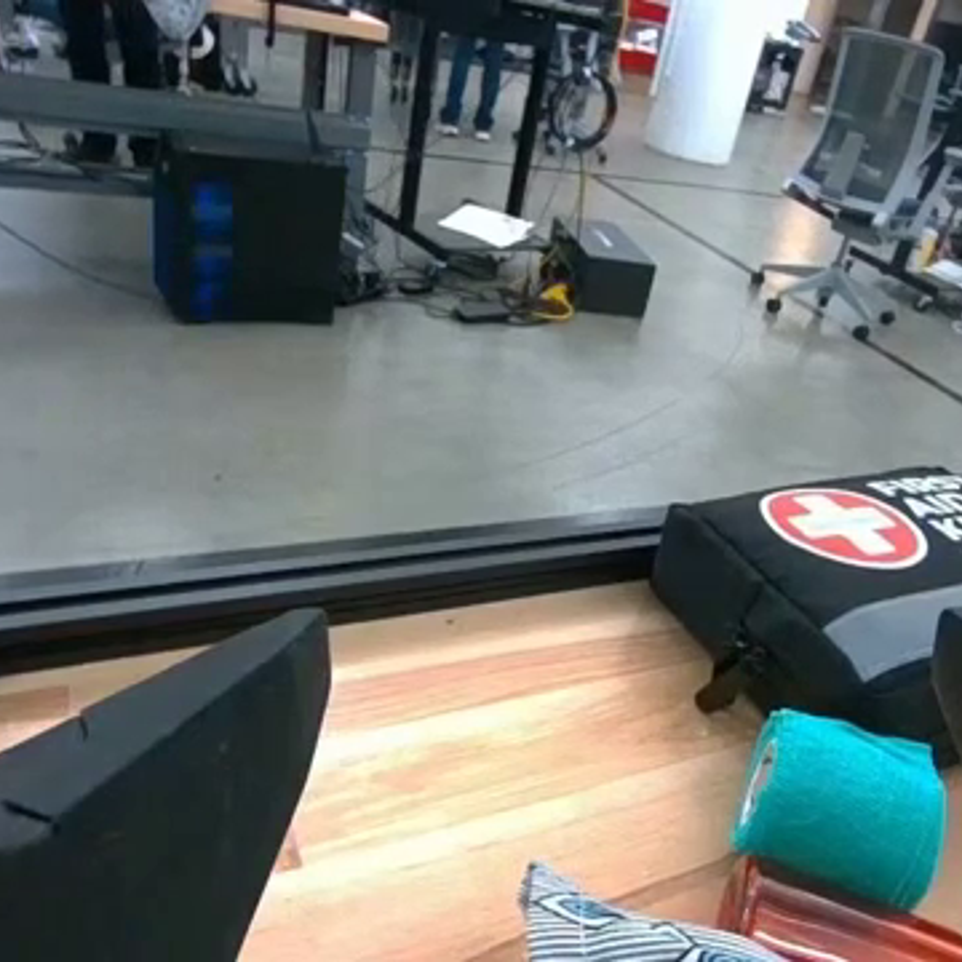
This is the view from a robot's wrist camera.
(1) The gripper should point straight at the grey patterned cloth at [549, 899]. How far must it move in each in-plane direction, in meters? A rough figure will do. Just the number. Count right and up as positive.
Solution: -0.01, -0.10
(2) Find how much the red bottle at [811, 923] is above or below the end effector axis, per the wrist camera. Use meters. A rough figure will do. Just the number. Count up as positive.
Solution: -0.13
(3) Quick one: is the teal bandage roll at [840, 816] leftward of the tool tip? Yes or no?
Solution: no
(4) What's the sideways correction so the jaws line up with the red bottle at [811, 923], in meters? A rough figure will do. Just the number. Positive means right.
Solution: 0.06
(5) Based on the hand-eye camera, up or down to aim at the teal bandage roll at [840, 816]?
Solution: down
